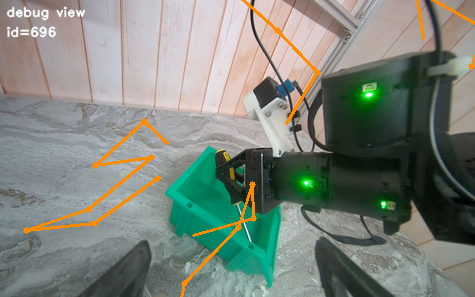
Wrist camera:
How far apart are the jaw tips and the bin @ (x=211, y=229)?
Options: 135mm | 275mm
135mm
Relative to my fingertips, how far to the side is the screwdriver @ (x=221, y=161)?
left by 16mm
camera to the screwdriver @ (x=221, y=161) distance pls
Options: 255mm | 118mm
255mm
